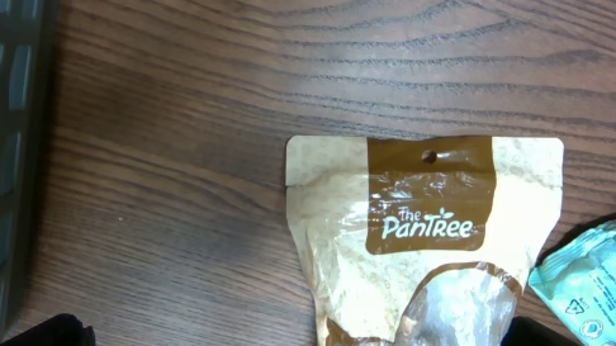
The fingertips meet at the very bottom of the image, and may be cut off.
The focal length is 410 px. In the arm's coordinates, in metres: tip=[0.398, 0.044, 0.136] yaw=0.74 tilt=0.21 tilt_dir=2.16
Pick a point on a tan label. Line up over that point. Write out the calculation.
Tan label: pixel (431, 175)
Spot straight below the gripper: (274, 190)
Offset right in the image ≈ 0.082 m
Offset up in the image ≈ 0.013 m
Image right, in the arm's axes = (cos(yaw), sin(yaw)) = (cos(0.74), sin(0.74)) = (0.738, 0.674)
Image up, in the arm's axes = (-sin(yaw), cos(yaw)) = (-0.674, 0.738)
Move = offset right × image right + offset up × image up = 0.082 × (0.738, 0.674) + 0.013 × (-0.674, 0.738) = (0.052, 0.065) m
Target = tip + move = (0.398, 0.044) + (0.052, 0.065) = (0.450, 0.109) m
Length of the move = √(0.052² + 0.065²) = 0.083 m
Lined up already (within 0.02 m)? 0.083 ≥ 0.02, so no
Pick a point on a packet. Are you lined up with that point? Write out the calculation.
Packet: pixel (423, 217)
Spot straight below the gripper: (274, 190)
Offset right in the image ≈ 0.079 m
Offset up in the image ≈ -0.008 m
Image right, in the arm's axes = (cos(yaw), sin(yaw)) = (cos(0.74), sin(0.74)) = (0.738, 0.674)
Image up, in the arm's axes = (-sin(yaw), cos(yaw)) = (-0.674, 0.738)
Move = offset right × image right + offset up × image up = 0.079 × (0.738, 0.674) + (-0.008) × (-0.674, 0.738) = (0.064, 0.047) m
Target = tip + move = (0.398, 0.044) + (0.064, 0.047) = (0.462, 0.091) m
Length of the move = √(0.064² + 0.047²) = 0.079 m
Lined up (within 0.02 m)? 0.079 ≥ 0.02, so no
